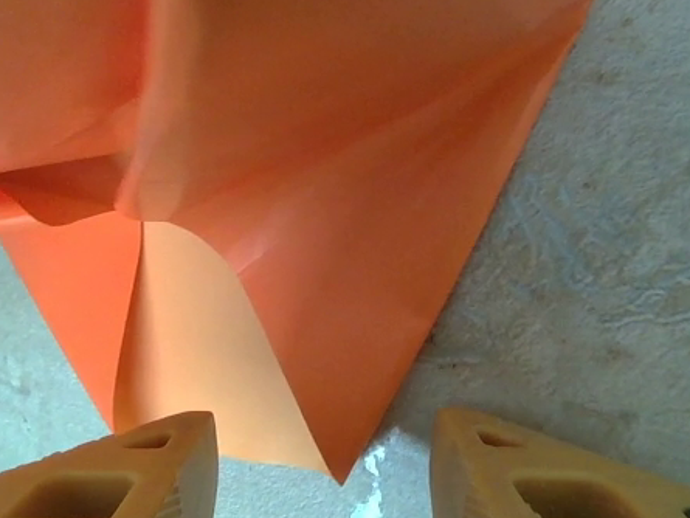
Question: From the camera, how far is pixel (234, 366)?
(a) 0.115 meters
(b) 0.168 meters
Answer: (a)

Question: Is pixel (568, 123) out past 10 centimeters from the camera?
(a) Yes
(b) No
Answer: (b)

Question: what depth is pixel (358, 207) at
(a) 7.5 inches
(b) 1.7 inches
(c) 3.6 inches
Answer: (c)

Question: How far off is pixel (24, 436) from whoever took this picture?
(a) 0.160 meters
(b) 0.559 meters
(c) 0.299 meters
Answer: (a)

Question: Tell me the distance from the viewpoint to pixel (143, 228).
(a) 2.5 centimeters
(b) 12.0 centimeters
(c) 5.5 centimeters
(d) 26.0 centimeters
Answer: (b)

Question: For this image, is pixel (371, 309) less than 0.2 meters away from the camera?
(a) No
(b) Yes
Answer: (b)

